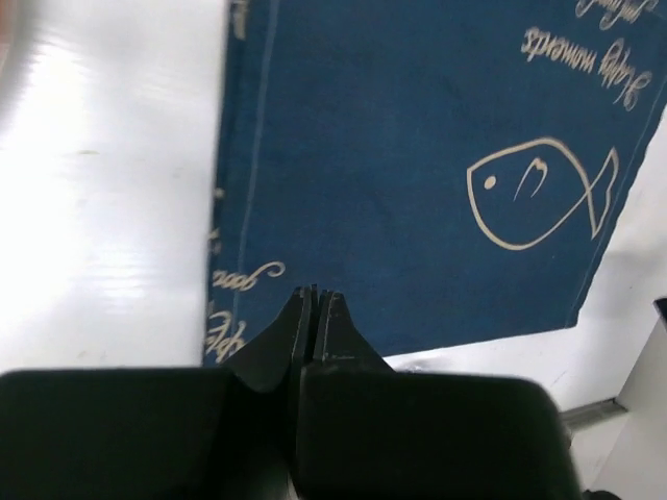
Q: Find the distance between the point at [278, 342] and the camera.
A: about 0.095m
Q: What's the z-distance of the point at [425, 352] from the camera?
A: about 0.407m
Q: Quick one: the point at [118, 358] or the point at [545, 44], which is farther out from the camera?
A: the point at [545, 44]
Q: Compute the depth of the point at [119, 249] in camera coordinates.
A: about 0.235m
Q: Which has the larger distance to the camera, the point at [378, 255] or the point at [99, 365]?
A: the point at [378, 255]
